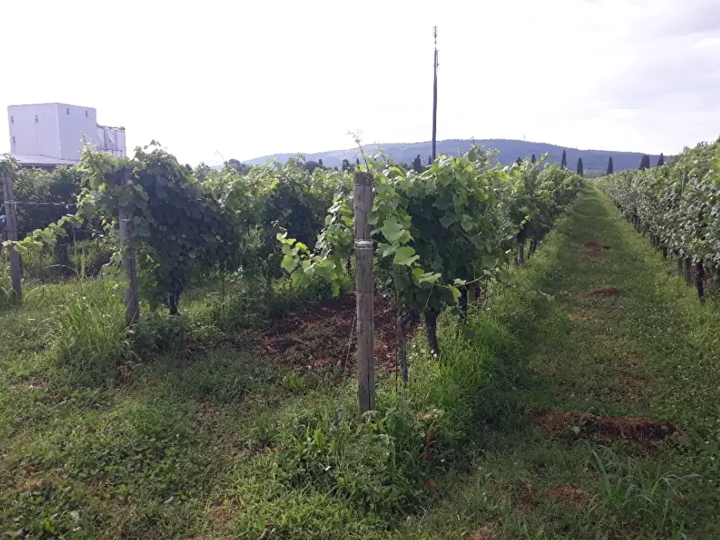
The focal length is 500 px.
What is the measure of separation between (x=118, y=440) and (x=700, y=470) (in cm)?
377

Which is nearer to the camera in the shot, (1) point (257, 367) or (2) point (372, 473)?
(2) point (372, 473)

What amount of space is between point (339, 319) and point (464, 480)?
3.28m

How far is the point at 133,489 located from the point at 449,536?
6.05ft

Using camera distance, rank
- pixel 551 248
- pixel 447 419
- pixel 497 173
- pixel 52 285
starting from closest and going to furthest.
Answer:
pixel 447 419 < pixel 497 173 < pixel 52 285 < pixel 551 248

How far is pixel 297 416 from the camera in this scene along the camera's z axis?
11.4 feet

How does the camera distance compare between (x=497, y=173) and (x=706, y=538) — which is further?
(x=497, y=173)

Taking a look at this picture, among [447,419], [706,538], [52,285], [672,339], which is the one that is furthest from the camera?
[52,285]

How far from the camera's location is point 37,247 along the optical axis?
6.85 m

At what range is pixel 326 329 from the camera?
578 cm

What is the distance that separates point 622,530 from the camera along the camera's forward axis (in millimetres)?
2582

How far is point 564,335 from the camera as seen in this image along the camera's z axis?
5.61 meters

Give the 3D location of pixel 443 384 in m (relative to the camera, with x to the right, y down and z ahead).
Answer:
(0.64, 0.88, 3.80)

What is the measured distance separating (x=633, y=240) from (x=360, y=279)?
12.8 m

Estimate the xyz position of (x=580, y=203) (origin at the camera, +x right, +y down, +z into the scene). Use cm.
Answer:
(1240, -375, 2789)

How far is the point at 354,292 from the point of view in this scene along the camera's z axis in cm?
734

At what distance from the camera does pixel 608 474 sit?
9.98 ft

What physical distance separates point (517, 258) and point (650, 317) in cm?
374

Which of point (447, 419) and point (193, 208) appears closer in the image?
point (447, 419)

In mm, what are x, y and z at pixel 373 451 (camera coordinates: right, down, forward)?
(85, 1124, 3062)

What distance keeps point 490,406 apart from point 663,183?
8201 millimetres

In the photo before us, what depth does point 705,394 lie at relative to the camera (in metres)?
4.12

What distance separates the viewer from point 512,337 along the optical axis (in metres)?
5.21
